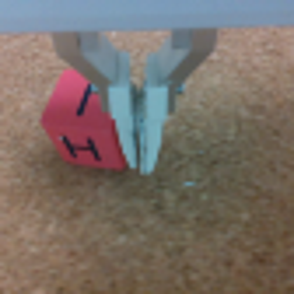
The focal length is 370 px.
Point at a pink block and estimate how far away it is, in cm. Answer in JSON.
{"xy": [75, 117], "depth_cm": 16.0}
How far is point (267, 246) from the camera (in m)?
0.170
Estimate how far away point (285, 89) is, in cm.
21.6
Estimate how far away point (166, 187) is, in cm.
18.6
